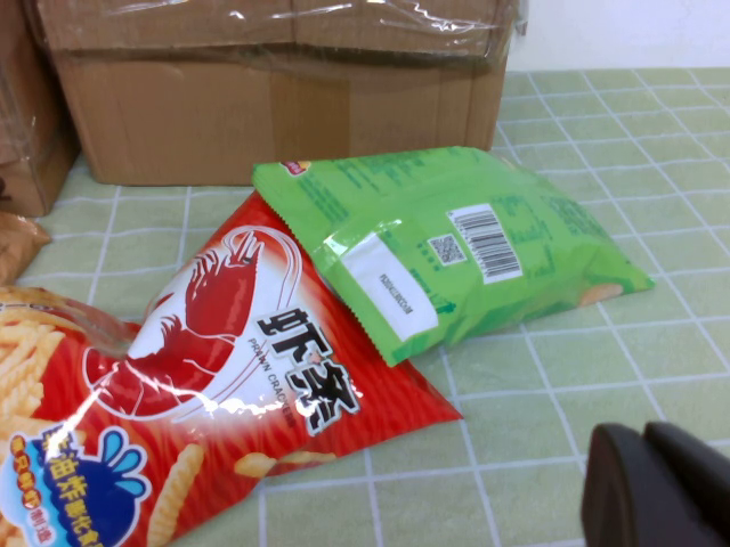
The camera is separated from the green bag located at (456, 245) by 31.7 centimeters.
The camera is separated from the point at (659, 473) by 9.7 centimeters.
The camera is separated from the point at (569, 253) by 34.7 centimeters.
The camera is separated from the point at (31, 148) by 44.2 centimeters.
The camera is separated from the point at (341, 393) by 30.6 centimeters.
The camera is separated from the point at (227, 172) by 49.1 centimeters.
